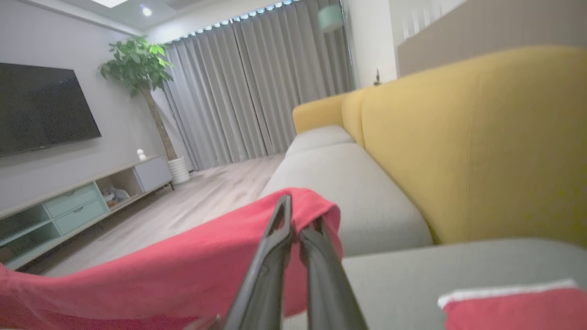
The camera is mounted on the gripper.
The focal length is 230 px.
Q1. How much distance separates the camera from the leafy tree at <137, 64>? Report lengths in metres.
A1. 2.57 m

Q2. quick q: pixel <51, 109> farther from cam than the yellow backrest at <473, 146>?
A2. yes

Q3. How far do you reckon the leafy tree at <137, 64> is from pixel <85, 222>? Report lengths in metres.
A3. 1.87 m

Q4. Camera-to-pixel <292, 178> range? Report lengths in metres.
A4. 1.02 m

